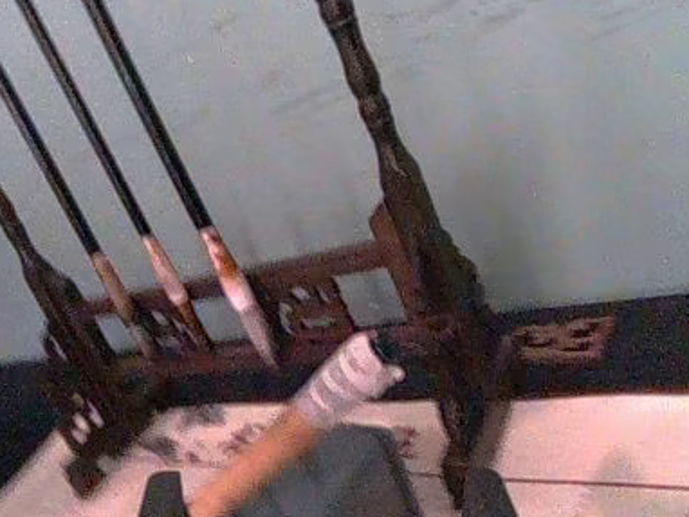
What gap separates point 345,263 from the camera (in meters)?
0.326

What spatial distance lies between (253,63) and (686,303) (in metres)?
0.276

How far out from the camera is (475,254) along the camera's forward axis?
43.4cm

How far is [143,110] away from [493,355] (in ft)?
0.655

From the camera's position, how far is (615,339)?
36.9 centimetres

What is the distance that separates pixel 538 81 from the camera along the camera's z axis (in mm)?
366

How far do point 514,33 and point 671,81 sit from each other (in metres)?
0.076

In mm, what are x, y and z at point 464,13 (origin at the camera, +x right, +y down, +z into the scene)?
(60, -124, 364)

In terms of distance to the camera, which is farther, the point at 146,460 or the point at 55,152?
the point at 55,152

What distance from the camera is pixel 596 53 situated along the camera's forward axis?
0.347 metres

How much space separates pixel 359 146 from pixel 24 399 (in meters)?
0.407

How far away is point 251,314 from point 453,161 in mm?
148

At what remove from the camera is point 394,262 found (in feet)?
1.013

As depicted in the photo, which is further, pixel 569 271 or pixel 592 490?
pixel 569 271

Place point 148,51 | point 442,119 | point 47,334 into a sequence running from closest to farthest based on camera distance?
point 442,119, point 47,334, point 148,51

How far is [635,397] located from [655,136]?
0.417 feet

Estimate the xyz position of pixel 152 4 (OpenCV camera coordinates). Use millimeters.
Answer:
(-121, -160, 441)

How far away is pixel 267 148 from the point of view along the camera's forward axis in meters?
0.461

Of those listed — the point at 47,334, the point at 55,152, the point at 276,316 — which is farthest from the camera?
the point at 55,152

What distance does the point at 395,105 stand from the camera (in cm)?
40.6

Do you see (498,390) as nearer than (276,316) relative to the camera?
Yes

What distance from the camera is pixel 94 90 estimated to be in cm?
49.5

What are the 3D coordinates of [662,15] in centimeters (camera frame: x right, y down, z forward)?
(14.2, -10.9, 32.8)
